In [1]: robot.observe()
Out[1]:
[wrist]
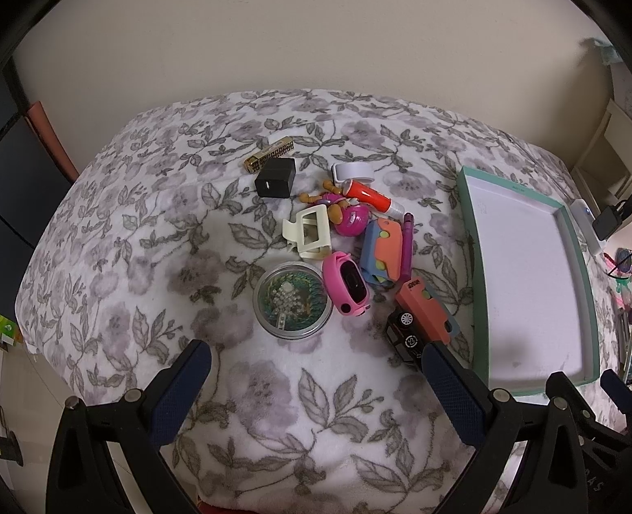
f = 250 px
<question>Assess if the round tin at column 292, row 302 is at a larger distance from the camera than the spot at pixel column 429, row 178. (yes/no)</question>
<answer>No.</answer>
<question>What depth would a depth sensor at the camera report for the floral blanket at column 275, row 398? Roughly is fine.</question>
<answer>20 centimeters.</answer>
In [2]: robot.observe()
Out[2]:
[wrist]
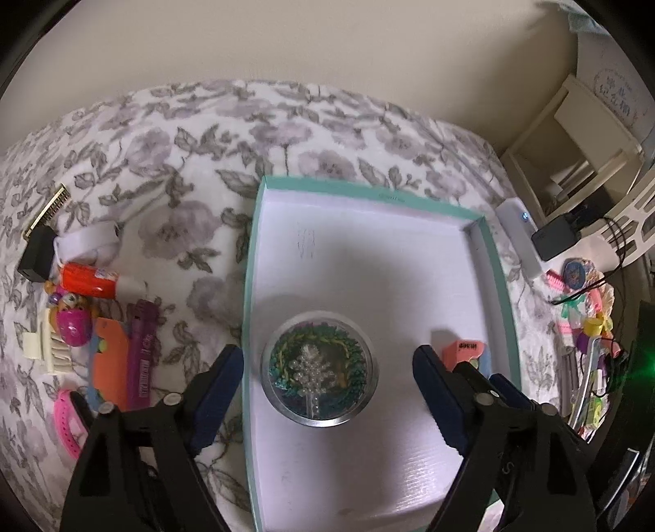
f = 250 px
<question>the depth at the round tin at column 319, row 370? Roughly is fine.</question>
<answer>14 centimeters.</answer>
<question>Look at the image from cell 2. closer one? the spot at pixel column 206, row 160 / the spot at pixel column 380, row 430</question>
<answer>The spot at pixel column 380, row 430.</answer>
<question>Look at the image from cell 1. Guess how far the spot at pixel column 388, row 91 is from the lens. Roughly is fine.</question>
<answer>46 centimeters.</answer>
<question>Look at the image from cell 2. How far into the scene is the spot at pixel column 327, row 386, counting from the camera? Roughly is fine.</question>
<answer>14 centimeters.</answer>
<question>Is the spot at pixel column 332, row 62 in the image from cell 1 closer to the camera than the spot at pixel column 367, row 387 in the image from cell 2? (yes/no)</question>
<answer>No.</answer>
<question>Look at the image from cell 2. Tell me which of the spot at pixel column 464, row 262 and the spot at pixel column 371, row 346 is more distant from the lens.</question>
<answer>The spot at pixel column 464, row 262.</answer>
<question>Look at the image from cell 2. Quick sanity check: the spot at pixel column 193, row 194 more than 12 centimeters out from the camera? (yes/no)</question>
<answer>Yes.</answer>
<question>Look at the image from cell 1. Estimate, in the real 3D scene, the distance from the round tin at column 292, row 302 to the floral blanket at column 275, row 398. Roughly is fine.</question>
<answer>9 centimeters.</answer>
